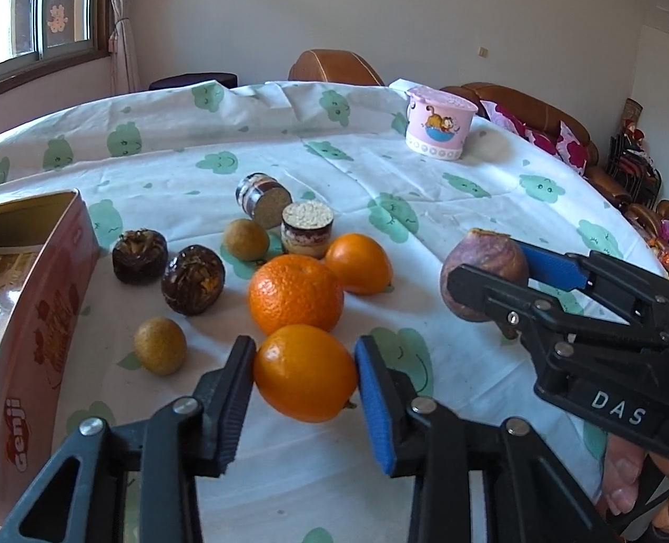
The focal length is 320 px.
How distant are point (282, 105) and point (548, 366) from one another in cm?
40.8

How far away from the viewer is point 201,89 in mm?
348

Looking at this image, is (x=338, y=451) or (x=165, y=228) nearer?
(x=338, y=451)

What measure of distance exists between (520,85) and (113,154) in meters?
3.330

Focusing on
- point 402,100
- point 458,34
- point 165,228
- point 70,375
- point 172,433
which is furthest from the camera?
point 458,34

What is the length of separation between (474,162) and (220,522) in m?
0.483

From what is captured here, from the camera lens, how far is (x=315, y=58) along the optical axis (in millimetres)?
1246

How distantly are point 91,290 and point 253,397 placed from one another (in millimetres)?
124

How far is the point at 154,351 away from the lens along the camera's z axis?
0.120 metres

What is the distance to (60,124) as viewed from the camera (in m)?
0.258

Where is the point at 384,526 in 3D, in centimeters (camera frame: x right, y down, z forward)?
(2.2, 9.8, 9.4)

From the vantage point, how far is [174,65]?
1.814 m

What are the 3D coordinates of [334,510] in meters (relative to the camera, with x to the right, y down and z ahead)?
(0.002, 0.091, 0.098)

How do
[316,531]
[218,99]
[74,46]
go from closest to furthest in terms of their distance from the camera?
[316,531] → [218,99] → [74,46]

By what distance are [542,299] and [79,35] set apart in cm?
246.1

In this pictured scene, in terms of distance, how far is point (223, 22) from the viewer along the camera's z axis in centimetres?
170.4

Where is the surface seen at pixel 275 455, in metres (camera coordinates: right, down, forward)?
(-0.022, 0.074, 0.113)

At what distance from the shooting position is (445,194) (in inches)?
12.65

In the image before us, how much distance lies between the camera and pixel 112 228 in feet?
0.661

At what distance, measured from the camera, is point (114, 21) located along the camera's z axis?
1.252 metres

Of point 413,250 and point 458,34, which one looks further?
point 458,34

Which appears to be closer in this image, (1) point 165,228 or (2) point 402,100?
(1) point 165,228

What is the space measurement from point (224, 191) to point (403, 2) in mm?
2596
